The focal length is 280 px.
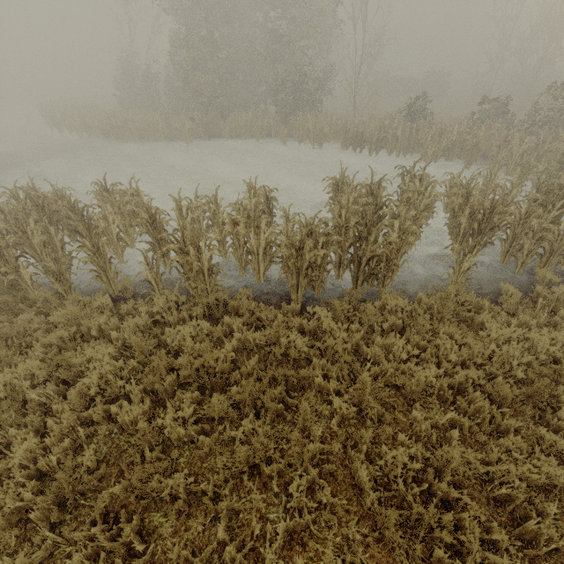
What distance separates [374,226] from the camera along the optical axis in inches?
294

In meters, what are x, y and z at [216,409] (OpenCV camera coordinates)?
(-0.97, 1.88, 4.17)

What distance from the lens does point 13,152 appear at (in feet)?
67.0

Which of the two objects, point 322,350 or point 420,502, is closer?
point 420,502

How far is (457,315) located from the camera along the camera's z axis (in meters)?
5.84

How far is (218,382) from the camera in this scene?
4875 millimetres

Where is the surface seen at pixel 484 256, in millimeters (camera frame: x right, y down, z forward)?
(5665, -703, 7898)

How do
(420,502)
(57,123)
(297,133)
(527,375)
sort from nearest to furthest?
1. (420,502)
2. (527,375)
3. (297,133)
4. (57,123)

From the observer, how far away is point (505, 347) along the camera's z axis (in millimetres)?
4449

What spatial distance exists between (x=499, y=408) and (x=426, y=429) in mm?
1351

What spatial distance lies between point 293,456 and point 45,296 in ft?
20.6

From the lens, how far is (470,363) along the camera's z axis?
15.3 feet

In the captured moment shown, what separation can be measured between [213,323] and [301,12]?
2402 cm

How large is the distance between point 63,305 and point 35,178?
14.0 meters

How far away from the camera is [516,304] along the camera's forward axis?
20.4ft

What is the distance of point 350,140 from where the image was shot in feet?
58.2

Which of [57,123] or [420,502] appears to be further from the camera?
[57,123]

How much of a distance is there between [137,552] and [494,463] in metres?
4.40

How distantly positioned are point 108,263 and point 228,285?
8.96ft

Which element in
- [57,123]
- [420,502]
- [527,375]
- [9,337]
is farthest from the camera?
[57,123]

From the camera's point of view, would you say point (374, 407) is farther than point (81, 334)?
No

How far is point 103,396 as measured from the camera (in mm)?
4723
